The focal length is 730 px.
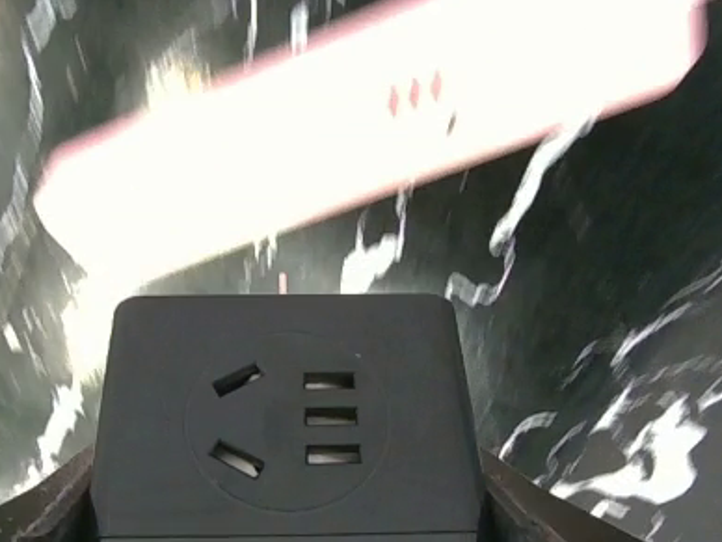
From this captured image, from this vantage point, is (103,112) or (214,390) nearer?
(214,390)

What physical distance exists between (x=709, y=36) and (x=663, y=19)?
1.35 inches

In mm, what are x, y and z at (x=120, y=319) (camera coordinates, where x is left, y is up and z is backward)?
(40, -8, -118)

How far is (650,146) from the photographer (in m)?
0.245

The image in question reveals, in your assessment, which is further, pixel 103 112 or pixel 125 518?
pixel 103 112

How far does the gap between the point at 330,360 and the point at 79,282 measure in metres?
0.204

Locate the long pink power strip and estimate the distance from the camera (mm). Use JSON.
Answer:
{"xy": [384, 99], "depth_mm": 225}

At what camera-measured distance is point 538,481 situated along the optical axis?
27.5 centimetres

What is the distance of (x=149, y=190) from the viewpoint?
236mm

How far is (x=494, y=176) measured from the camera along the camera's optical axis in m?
0.255

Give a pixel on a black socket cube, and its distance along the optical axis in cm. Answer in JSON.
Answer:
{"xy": [280, 453], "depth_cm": 10.4}

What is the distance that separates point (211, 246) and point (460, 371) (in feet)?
0.502

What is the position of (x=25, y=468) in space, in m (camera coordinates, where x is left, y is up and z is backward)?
(0.153, -0.089, -0.312)

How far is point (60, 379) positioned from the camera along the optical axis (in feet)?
0.980

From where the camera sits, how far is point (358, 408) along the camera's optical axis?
0.110 meters

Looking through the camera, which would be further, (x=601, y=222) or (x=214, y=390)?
(x=601, y=222)

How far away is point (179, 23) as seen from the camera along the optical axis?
0.853ft

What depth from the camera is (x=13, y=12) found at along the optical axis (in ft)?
0.881

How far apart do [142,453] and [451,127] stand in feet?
0.500
